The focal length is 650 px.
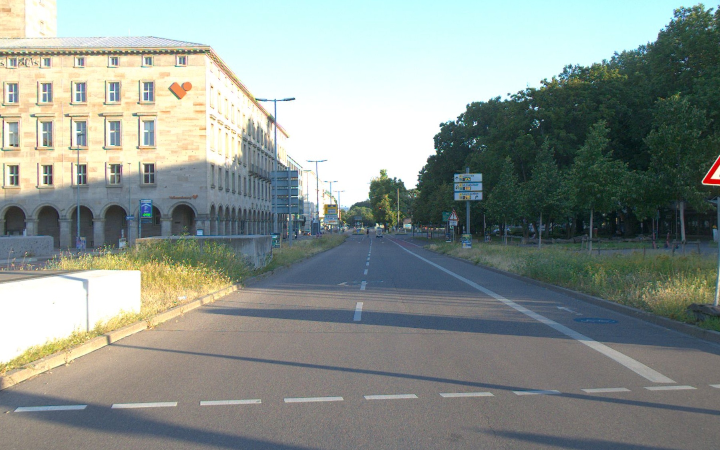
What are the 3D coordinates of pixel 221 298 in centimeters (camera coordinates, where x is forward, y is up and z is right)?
(1393, -151, -298)

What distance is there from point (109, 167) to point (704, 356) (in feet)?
223

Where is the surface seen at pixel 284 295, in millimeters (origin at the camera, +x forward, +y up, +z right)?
(15806, -1633, -1848)

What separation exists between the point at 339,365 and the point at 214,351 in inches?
72.0

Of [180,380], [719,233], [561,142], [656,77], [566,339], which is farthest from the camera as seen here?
[656,77]

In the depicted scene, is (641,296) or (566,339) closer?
(566,339)

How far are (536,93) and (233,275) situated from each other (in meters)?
49.2

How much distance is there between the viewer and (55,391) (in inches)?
240

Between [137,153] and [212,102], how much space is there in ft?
31.5

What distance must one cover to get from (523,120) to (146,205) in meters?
38.3

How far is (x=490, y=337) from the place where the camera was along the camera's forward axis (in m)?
9.53

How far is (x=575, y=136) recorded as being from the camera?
242ft

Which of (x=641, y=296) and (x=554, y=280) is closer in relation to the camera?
(x=641, y=296)

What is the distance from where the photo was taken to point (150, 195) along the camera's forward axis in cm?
6823

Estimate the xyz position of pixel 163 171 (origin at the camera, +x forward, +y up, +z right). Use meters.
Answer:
(68.18, 5.38, -20.62)

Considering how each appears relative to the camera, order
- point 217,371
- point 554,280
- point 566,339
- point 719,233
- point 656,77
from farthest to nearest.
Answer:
point 656,77 > point 719,233 > point 554,280 > point 566,339 > point 217,371

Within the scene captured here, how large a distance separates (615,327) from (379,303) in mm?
4911

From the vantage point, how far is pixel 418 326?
413 inches

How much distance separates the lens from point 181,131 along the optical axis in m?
68.2

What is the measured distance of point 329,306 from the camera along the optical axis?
13465 mm

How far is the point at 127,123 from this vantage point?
224 feet

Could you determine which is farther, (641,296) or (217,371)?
(641,296)

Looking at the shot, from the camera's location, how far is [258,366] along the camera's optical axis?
7.26 meters
